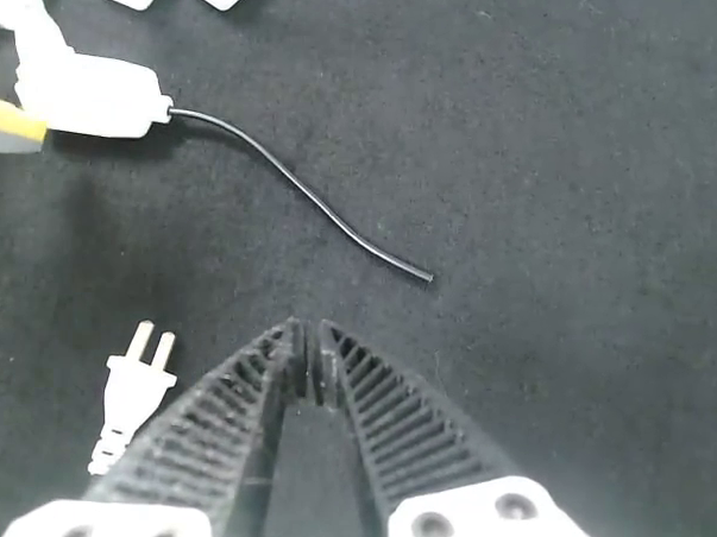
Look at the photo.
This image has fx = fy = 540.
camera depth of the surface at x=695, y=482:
19.0 centimetres.
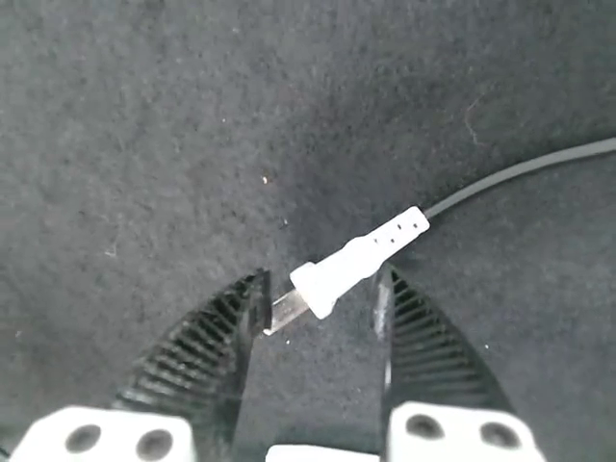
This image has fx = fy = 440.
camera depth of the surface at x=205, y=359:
9.4 centimetres.
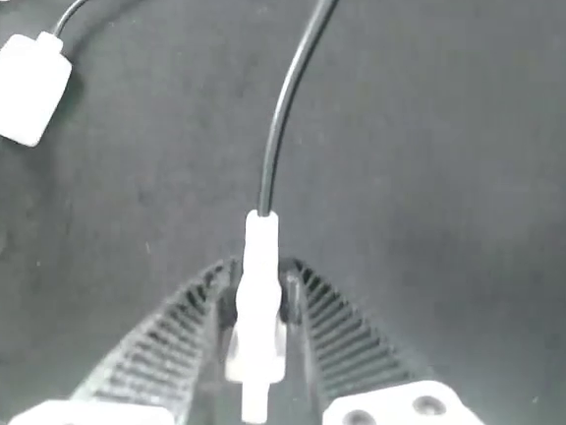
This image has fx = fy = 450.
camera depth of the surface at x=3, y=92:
21.2 centimetres.
